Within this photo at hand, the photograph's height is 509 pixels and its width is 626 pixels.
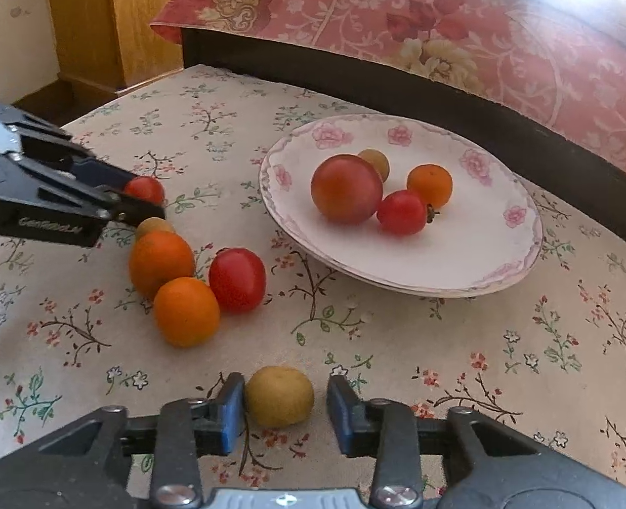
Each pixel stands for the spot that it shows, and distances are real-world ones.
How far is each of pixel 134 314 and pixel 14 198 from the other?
0.095m

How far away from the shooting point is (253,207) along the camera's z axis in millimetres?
255

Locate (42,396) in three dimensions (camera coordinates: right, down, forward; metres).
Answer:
(-0.139, 0.070, 0.147)

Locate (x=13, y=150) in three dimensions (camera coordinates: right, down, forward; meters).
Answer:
(-0.148, -0.058, 0.141)

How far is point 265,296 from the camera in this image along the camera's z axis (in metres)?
0.204

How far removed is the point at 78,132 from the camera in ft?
1.071

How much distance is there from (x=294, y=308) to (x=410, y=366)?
6.8cm

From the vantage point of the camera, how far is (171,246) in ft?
0.602

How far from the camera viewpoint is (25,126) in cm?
17.8

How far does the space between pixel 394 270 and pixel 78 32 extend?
40.73 inches

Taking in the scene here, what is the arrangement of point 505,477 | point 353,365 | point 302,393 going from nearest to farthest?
point 505,477 < point 302,393 < point 353,365

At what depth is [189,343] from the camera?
0.168 metres

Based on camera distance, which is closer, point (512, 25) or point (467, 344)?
point (467, 344)

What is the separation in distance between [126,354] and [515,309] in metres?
0.223

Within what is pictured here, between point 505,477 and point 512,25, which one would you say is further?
point 512,25

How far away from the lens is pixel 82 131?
0.329 meters

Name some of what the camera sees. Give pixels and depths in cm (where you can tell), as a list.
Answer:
- yellow-brown round fruit (280, 396): 13.1 cm
- small brown fruit (153, 225): 20.6 cm
- flowered white plate (383, 278)
- red tomato (238, 278): 18.0 cm

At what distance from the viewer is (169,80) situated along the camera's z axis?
1.366ft
